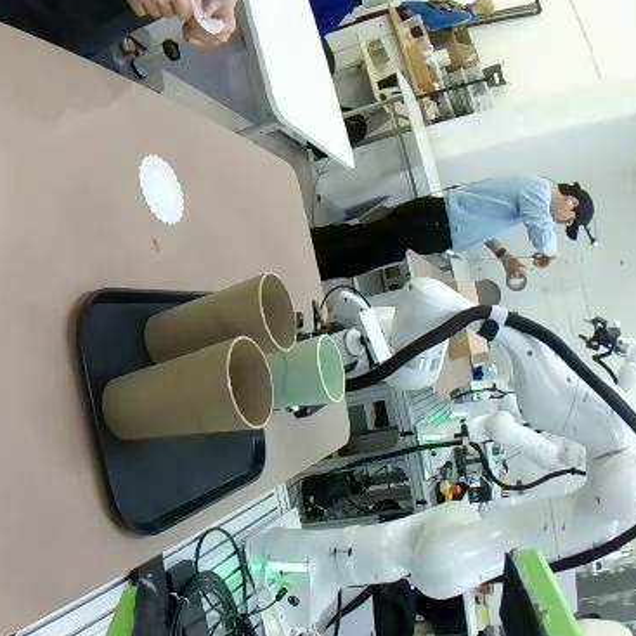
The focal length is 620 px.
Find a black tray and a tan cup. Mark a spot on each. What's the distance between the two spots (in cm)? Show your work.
Black tray: pixel (162, 482), depth ~ 68.0 cm
Tan cup: pixel (212, 389), depth ~ 54.9 cm
Offset across the image ~ 12.7 cm
Depth offset = 68.0 - 54.9 = 13.1 cm
Total distance = sqrt(offset across the image**2 + depth offset**2) = sqrt(12.7**2 + 13.1**2) = 18.2 cm
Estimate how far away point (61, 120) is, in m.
0.614
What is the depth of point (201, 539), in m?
0.989
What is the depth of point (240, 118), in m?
3.082
